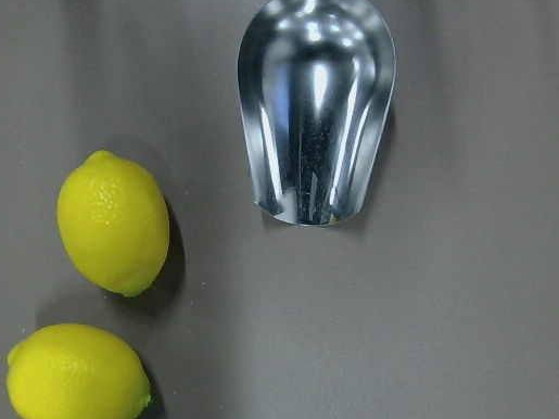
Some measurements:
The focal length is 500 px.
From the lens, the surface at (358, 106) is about 32 cm away.
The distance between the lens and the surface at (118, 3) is 36 cm.
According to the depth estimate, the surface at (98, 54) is 36 cm from the camera.
